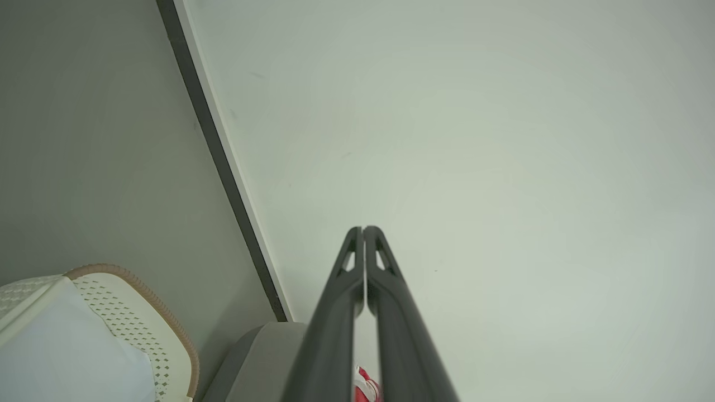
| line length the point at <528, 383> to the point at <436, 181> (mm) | 1007 |
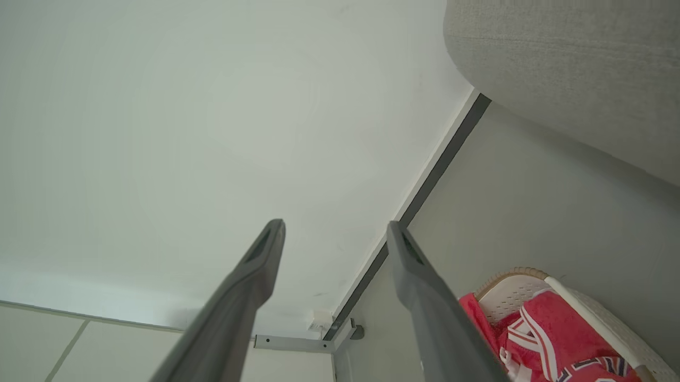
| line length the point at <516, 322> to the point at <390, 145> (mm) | 502 |
